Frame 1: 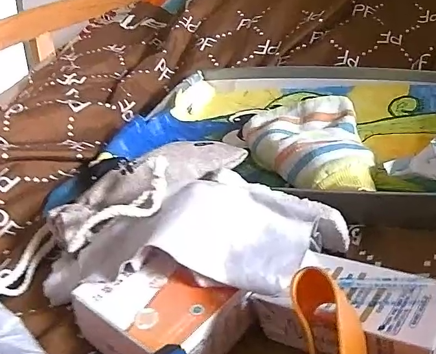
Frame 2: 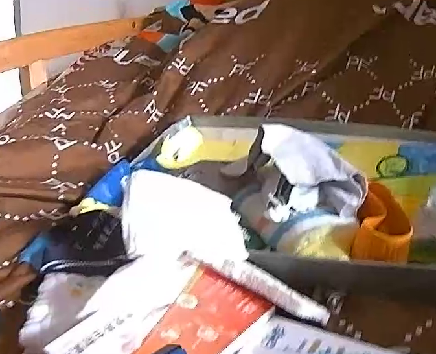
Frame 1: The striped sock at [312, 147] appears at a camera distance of 0.402 meters.
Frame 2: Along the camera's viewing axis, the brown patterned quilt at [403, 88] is 0.607 meters out.
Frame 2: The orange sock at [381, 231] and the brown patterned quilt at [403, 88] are 0.318 meters apart.
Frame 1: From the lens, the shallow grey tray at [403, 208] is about 0.331 meters away.
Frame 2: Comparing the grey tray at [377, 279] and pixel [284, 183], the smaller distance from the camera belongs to the grey tray at [377, 279].
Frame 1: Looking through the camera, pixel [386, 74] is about 0.538 meters away.
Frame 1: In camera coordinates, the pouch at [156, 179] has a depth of 0.291 meters.
